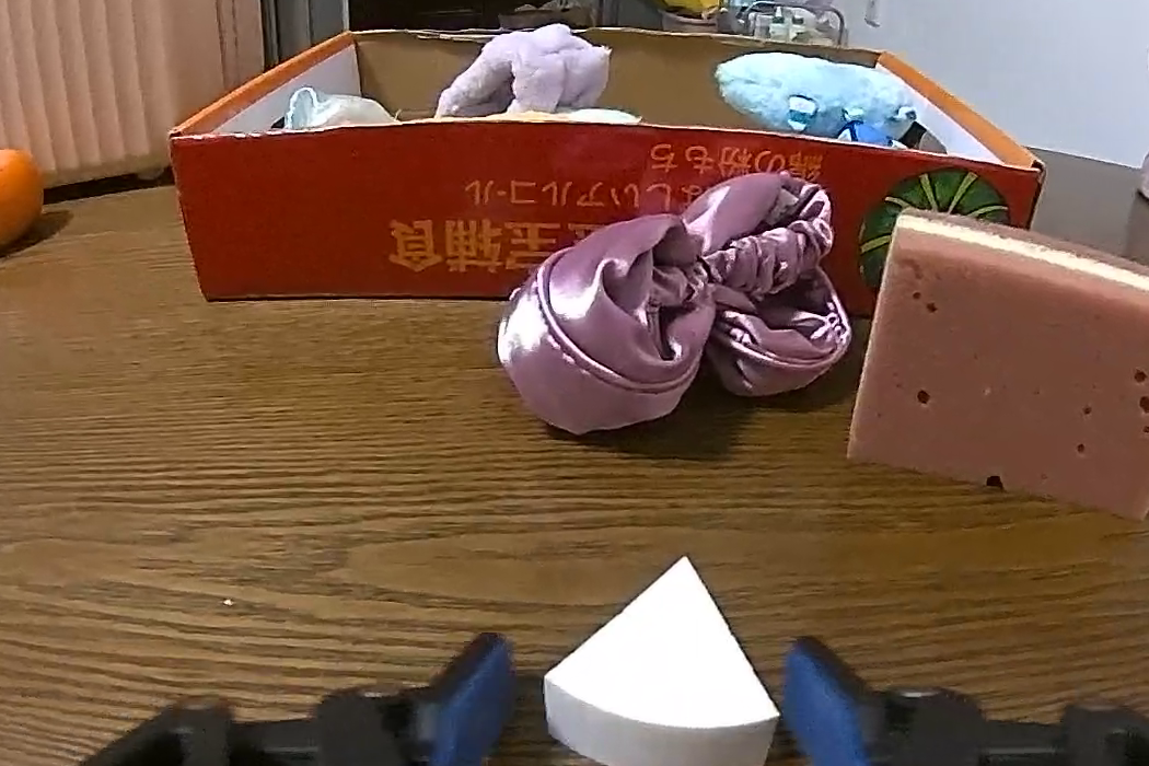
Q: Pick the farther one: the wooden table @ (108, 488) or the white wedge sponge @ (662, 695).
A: The wooden table
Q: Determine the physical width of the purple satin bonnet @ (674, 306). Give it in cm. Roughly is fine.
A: Approximately 5 centimeters
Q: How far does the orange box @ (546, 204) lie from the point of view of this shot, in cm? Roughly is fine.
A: Approximately 27 centimeters
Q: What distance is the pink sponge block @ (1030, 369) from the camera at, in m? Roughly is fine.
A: Approximately 0.20 meters
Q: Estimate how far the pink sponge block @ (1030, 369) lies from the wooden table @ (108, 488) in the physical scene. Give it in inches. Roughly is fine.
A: Approximately 10 inches
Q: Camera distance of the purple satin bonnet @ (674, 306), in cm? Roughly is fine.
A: Approximately 23 centimeters
